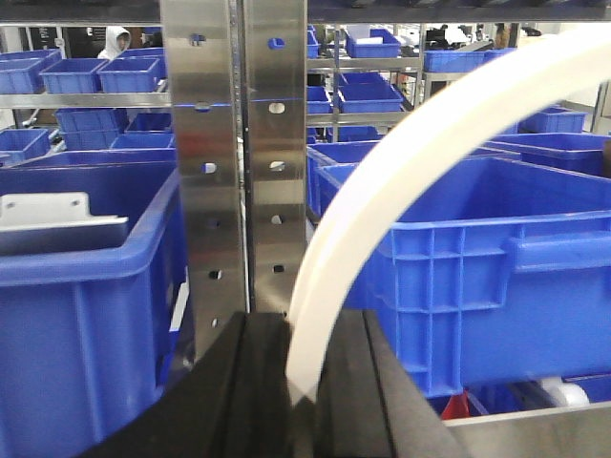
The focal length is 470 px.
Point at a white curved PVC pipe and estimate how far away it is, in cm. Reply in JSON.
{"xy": [533, 76], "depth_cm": 8.3}
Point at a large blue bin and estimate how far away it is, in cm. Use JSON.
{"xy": [86, 315], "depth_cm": 31.3}
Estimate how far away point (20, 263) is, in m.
0.287
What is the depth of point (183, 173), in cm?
37.3
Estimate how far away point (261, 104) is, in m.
0.362
